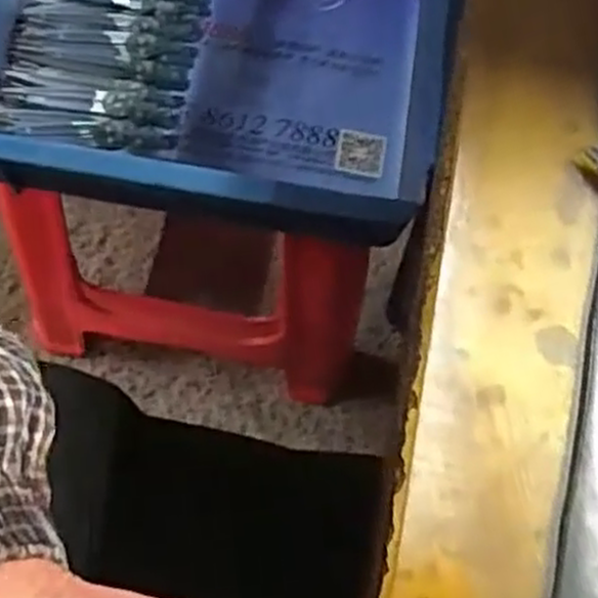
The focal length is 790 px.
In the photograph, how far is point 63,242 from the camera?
708 millimetres

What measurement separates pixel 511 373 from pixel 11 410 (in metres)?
0.158

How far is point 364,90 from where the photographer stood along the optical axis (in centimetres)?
49.7

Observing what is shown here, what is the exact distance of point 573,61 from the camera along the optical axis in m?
0.306

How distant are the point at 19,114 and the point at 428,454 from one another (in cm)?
32.5

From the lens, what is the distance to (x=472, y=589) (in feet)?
0.821

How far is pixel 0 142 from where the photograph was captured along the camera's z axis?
0.390 m

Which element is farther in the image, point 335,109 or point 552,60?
point 335,109

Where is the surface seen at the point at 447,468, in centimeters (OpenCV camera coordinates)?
(4.6, 5.1, 25.7)

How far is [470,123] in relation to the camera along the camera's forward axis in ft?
0.984

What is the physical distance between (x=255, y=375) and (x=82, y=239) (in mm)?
267

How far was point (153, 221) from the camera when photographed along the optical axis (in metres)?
0.986

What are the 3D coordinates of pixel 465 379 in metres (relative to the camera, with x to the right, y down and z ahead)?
(0.054, 0.025, 0.268)

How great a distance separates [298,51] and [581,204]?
0.269 m

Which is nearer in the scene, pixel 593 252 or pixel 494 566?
pixel 494 566

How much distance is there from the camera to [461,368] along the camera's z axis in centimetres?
26.9

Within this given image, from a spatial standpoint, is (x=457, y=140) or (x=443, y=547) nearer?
(x=443, y=547)

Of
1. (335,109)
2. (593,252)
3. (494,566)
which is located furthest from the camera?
(335,109)

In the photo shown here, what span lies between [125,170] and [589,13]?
0.225 metres

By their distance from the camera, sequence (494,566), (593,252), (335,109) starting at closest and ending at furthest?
1. (494,566)
2. (593,252)
3. (335,109)

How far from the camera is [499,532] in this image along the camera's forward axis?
0.836 ft

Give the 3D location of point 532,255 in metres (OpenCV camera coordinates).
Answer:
(0.083, -0.016, 0.286)

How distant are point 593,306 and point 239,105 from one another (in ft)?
0.886
